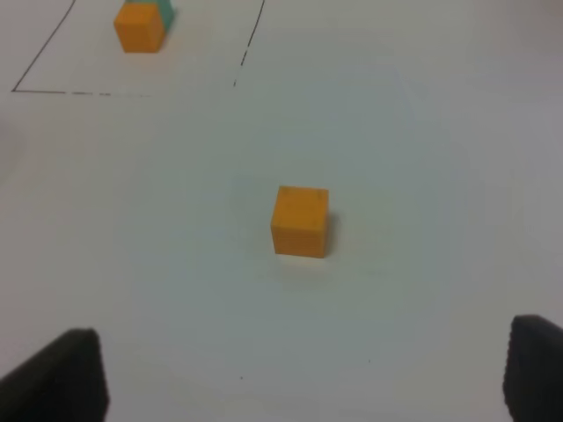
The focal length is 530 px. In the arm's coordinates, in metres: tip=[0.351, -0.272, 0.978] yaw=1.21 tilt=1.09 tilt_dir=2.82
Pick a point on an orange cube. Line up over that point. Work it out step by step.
Orange cube: pixel (300, 220)
Where the gripper would land: below the picture
Gap right in the picture ~ -0.002 m
Gap up in the picture ~ 0.194 m
Picture right, in the arm's axes = (cos(yaw), sin(yaw)) = (cos(1.21), sin(1.21)) = (0.353, 0.936)
Picture up, in the arm's axes = (-sin(yaw), cos(yaw)) = (-0.936, 0.353)
Move = gap right * picture right + gap up * picture up = -0.002 * (0.353, 0.936) + 0.194 * (-0.936, 0.353) = (-0.182, 0.067) m
New position = tip + move = (0.351, -0.272) + (-0.182, 0.067) = (0.169, -0.205) m
Distance to move = sqrt((-0.182)**2 + 0.067**2) = 0.194 m
Lined up before the move (within 0.02 m)? 0.194 >= 0.02, so no
